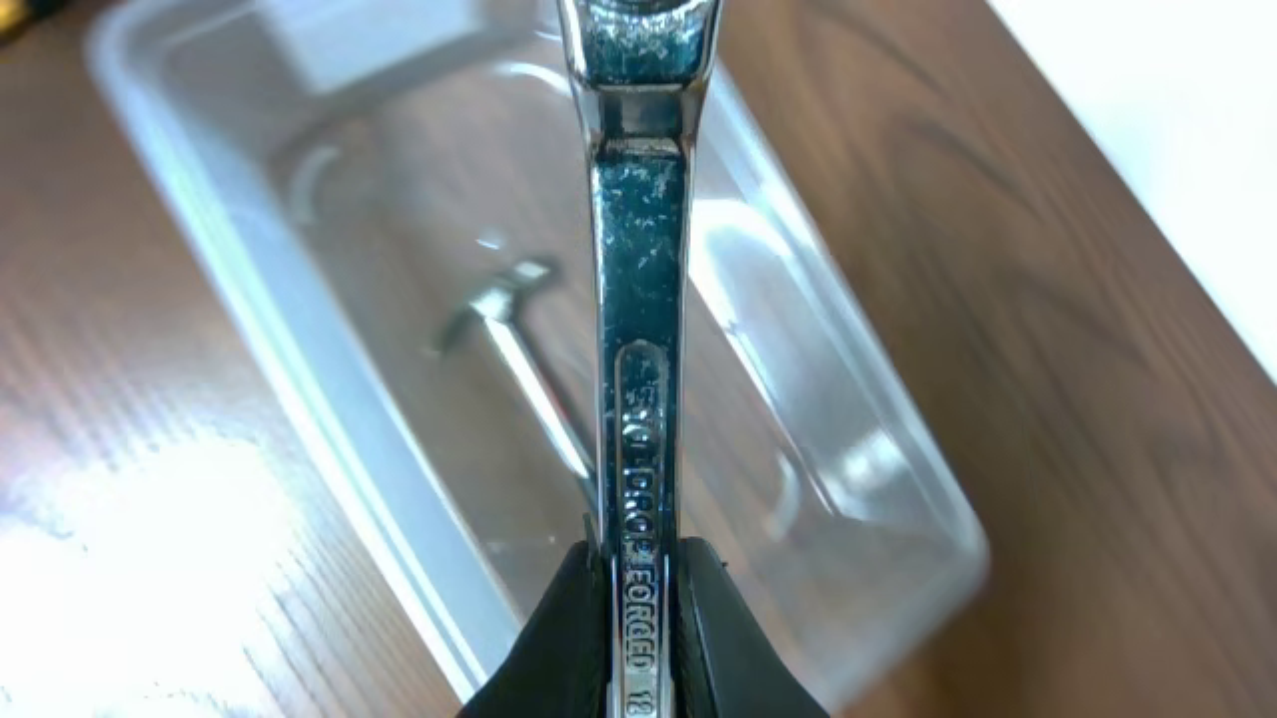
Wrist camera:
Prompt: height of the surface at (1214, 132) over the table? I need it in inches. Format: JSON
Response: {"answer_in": 3}

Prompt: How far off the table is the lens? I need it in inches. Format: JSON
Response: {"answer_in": 13}

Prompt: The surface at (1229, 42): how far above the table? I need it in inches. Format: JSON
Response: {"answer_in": 4}

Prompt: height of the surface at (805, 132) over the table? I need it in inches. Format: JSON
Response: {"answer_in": 0}

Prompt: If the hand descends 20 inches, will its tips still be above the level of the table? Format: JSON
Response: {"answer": false}

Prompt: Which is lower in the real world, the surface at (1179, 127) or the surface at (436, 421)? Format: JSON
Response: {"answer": "surface at (436, 421)"}

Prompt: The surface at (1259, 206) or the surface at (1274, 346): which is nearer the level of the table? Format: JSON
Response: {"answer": "surface at (1274, 346)"}

